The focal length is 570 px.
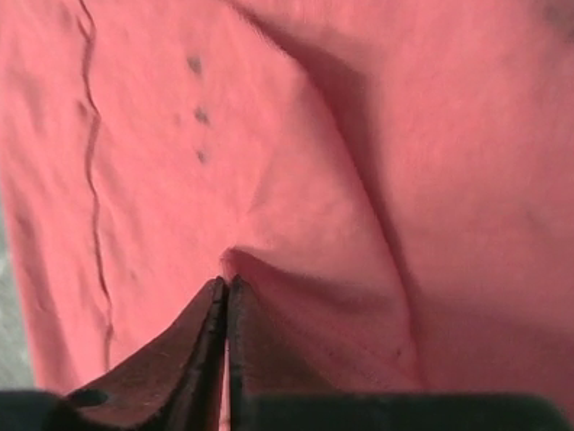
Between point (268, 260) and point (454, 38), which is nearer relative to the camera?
point (454, 38)

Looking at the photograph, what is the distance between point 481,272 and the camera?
0.126 meters

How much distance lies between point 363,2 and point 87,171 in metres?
0.133

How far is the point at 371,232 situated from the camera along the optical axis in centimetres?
13.7

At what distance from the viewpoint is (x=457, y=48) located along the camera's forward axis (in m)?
0.118

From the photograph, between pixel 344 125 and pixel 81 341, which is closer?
pixel 344 125

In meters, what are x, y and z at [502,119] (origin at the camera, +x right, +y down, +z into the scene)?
(0.042, -0.019, 0.116)

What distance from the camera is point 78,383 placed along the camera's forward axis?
0.268 meters

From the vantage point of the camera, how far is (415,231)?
0.134 metres

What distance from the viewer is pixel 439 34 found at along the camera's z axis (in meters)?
0.121

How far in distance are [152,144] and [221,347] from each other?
10.5 cm

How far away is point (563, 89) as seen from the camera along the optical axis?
10.9 cm

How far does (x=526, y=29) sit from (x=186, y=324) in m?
0.085

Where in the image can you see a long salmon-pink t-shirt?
[425,96]

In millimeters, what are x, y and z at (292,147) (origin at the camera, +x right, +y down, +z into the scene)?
(1, -17, 144)

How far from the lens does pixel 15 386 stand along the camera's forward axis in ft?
1.141

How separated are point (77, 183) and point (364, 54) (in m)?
0.138

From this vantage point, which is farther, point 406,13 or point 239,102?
point 239,102
